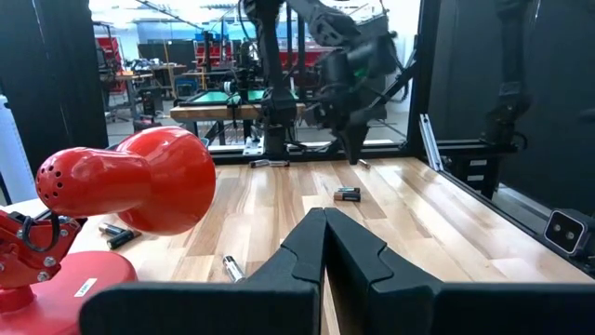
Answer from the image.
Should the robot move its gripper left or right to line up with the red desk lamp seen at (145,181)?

Left

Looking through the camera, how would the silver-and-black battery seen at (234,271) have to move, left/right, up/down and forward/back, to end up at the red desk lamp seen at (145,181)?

6.5 centimetres to the left, 11.0 centimetres up, 8.1 centimetres back

